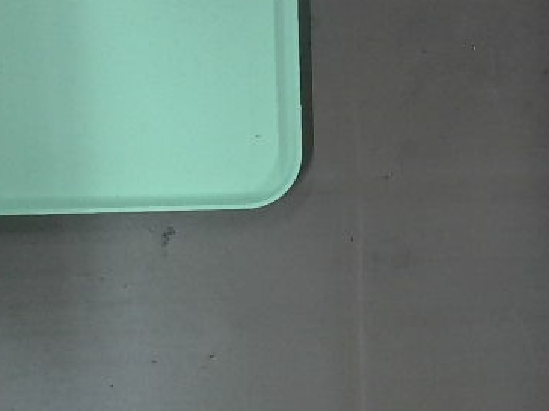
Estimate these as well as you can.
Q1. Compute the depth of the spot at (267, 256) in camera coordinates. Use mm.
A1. 447

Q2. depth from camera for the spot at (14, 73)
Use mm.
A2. 448

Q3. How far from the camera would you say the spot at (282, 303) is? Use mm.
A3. 448

